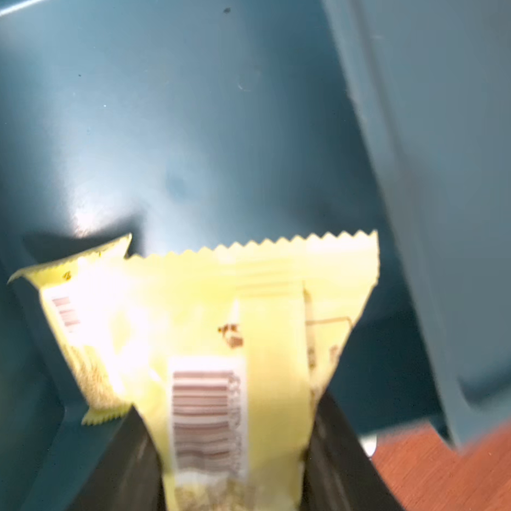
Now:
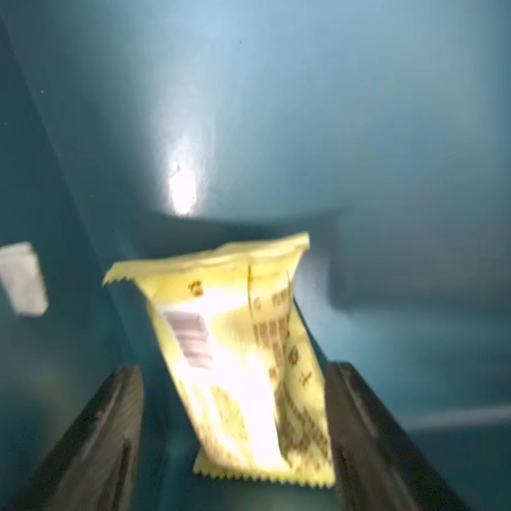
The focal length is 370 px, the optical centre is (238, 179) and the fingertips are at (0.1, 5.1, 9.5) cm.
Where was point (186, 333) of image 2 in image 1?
[64, 308]
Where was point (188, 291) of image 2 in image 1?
[62, 278]
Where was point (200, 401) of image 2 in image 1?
[79, 359]
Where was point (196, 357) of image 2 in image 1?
[71, 324]
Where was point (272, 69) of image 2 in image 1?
[108, 146]
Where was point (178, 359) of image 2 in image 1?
[62, 331]
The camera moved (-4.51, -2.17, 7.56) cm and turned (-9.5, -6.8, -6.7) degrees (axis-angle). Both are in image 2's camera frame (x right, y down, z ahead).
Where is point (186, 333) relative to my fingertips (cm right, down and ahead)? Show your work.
Match in image 1: (64, 308)
Lens distortion: small
Without the rotation = (64, 308) rotated by (9.5, 6.8, 6.7) degrees = (111, 221)
Disparity in y = 221 - 333 = -112 px
Pixels from centre = 221 - 179 = 42 px
Depth = (focal length * move down - pixels from centre * move ahead) / disparity = (370 * (-2.17) - 42 * 7.56) / (-112) = (-802.9 - 317.52) / (-112) = -1120.42 / (-112) = 10.0 cm
Right of the camera: about -1.4 cm
Down from the camera: about 3.9 cm
Offset = (right, down, depth) - fingertips = (-1.4, 3.9, 10.0) - (0.1, 5.1, 9.5) = (-1.5, -1.2, 0.5) cm
If I closed now, would that point be between the fingertips? maybe
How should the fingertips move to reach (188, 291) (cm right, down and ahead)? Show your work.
Match in image 1: (62, 278)
Lens distortion: small
Without the rotation = (62, 278) rotated by (9.5, 6.8, 6.7) degrees = (111, 194)
Disparity in y = 194 - 291 = -97 px
Pixels from centre = 194 - 179 = 15 px
Depth = (focal length * move down - pixels from centre * move ahead) / disparity = (370 * (-2.17) - 15 * 7.56) / (-97) = (-802.9 - 113.4) / (-97) = -916.3 / (-97) = 9.4 cm
Right of the camera: about -1.3 cm
Down from the camera: about 2.7 cm
Offset = (right, down, depth) - fingertips = (-1.3, 2.7, 9.4) - (0.1, 5.1, 9.5) = (-1.4, -2.4, -0.1) cm
If I closed now, would that point be between the fingertips? no
